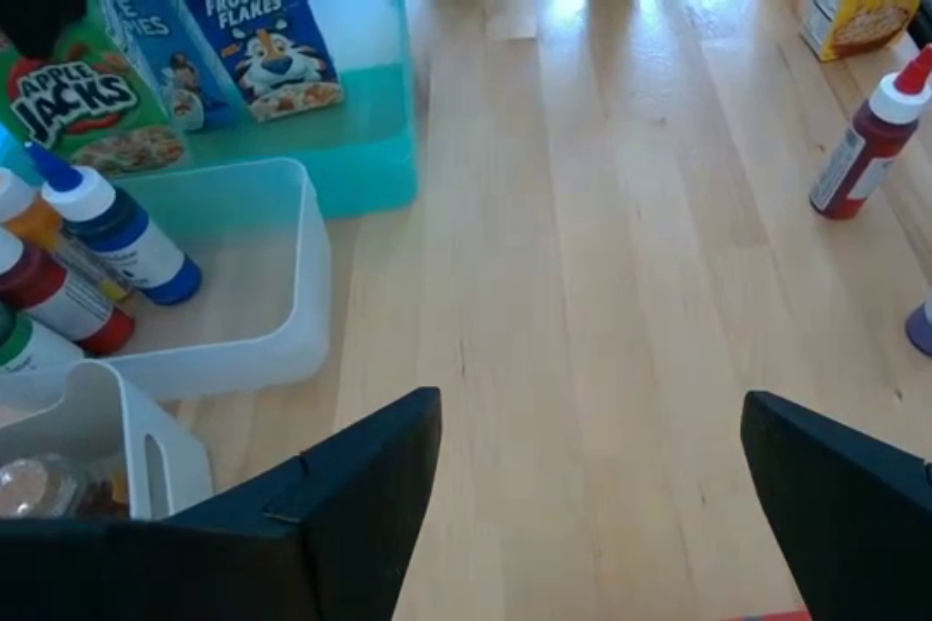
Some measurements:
Sideways, where's the blue bottle near x=109, y=223 compared to the fingertips? 0.242 meters left
Determine the left-right offset of the white cap near x=2, y=247 from the fingertips. 0.275 meters left
Along the approach axis only, how far from the fingertips to the blue bottle near x=109, y=223? 0.199 meters
